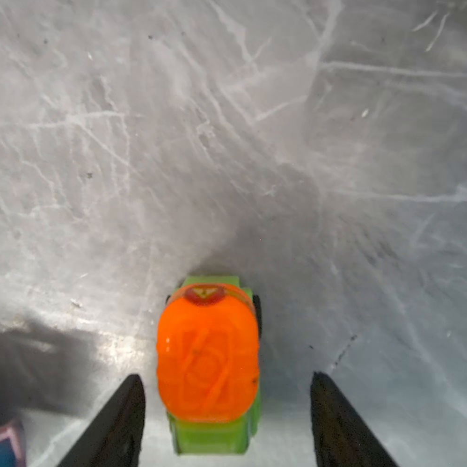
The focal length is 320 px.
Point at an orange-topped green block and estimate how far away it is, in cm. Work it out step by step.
Position in the image: (208, 366)
Edge pixels: (156, 366), (259, 364)
Size in the image = √((259 - 156)² + (366 - 364)²) = 103 px
Actual size ≈ 2.5 cm
Distance from the camera = focal length · actual size / size in the image = 320 · 2.5 / 103 = 7.8 cm
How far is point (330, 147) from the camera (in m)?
0.105
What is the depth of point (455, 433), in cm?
11.2
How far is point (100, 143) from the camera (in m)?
0.106
